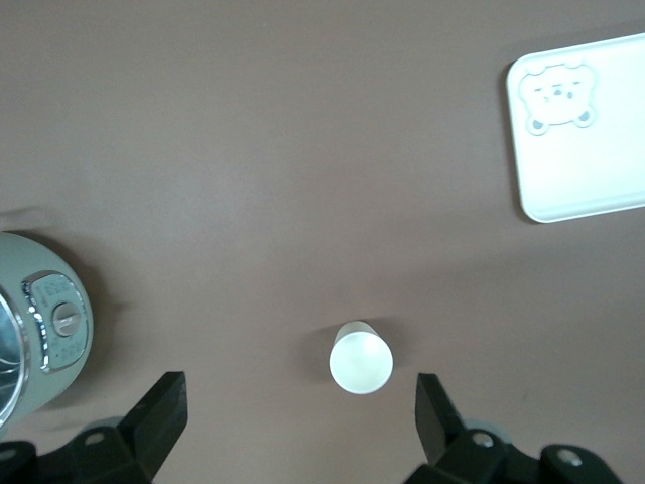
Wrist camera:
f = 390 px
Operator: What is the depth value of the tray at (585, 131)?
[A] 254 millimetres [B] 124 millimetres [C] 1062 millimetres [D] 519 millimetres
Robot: D
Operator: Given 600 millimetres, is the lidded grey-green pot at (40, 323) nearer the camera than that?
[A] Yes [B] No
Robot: A
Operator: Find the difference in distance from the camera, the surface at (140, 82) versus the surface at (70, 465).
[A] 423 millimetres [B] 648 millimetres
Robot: A
